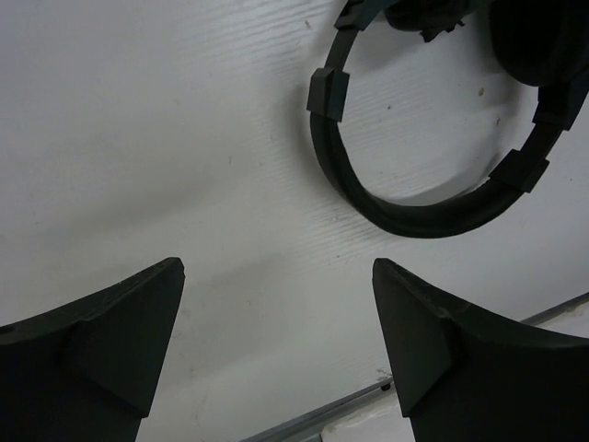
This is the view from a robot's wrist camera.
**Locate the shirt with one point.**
I don't see any shirt in this image.

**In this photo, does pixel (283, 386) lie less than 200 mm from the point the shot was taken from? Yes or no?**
No.

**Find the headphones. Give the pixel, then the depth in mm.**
(423, 222), 242 mm

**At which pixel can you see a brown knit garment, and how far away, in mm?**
I can't find the brown knit garment in this picture.

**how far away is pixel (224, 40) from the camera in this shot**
Roughly 210 mm.

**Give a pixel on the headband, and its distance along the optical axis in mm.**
(404, 215), 240 mm

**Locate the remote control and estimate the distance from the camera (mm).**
I can't find the remote control in this picture.

